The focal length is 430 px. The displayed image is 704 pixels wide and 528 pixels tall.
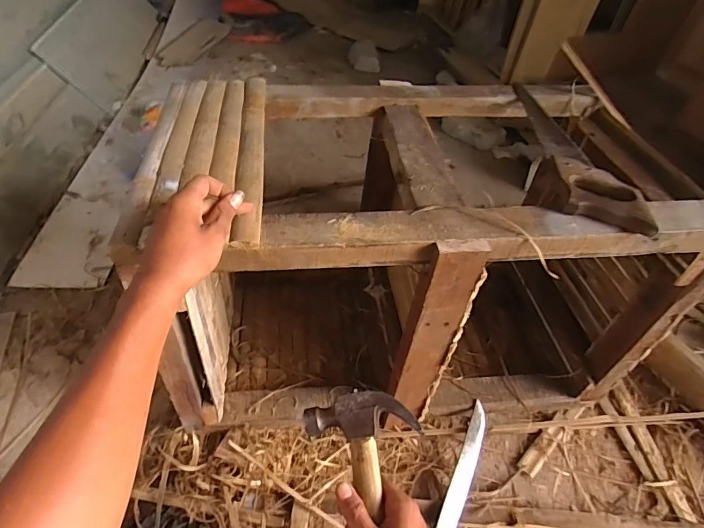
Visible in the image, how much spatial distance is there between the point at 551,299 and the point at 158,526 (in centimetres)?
85.2

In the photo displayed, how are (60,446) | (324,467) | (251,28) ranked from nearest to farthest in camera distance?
1. (60,446)
2. (324,467)
3. (251,28)

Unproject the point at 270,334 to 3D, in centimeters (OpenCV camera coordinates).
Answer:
(-18.0, 15.4, 92.6)

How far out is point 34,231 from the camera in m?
1.084

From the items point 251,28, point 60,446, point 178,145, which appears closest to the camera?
point 60,446

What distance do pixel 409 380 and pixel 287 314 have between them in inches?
15.22

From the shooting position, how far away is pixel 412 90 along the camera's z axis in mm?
761

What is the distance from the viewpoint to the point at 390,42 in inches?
85.86

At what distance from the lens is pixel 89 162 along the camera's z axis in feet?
4.263

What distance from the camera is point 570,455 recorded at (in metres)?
0.811

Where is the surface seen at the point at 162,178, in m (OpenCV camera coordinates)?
(-0.232, -0.105, 0.515)

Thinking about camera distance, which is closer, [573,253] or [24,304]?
[573,253]

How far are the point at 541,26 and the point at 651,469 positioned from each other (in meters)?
1.549

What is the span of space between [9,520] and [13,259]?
102.1cm

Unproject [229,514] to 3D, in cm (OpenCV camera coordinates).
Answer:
(-19.4, 39.5, 66.6)

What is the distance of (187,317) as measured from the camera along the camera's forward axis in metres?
0.526

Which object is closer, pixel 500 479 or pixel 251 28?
pixel 500 479

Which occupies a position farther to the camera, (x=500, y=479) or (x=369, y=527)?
(x=500, y=479)

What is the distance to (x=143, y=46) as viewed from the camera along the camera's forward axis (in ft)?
6.104

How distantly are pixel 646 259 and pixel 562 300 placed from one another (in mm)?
223

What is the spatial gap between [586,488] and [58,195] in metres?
1.446

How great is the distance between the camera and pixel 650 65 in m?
1.723

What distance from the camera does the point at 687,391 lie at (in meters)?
0.867
